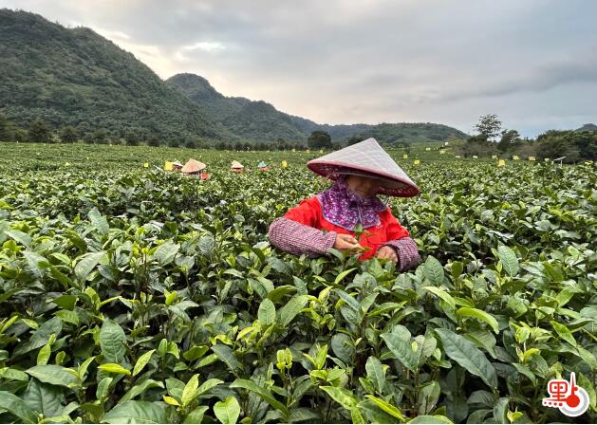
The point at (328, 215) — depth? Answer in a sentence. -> The distance between the lens and the point at (328, 215) is 1.65 m.
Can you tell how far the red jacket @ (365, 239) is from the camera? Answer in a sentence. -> Relative to the camera, the red jacket @ (365, 239) sits at a depth of 1.59 m.
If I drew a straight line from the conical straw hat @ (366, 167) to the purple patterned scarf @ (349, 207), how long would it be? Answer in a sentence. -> Going straight from the conical straw hat @ (366, 167) to the purple patterned scarf @ (349, 207) covers 0.18 m.
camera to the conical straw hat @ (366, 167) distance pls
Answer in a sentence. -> In this image, the depth of the conical straw hat @ (366, 167) is roughly 1.54 m.
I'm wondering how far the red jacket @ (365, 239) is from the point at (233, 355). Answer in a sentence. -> Measured point to point, the point at (233, 355) and the red jacket @ (365, 239) are 0.79 m apart.
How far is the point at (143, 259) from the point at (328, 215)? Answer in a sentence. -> The direct distance between the point at (143, 259) and the point at (328, 215) works out to 0.70 m.
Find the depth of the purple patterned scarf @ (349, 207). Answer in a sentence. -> The photo places the purple patterned scarf @ (349, 207) at a depth of 1.66 m.
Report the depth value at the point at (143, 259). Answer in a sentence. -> The estimated depth of the point at (143, 259) from the camera is 1.18 m.
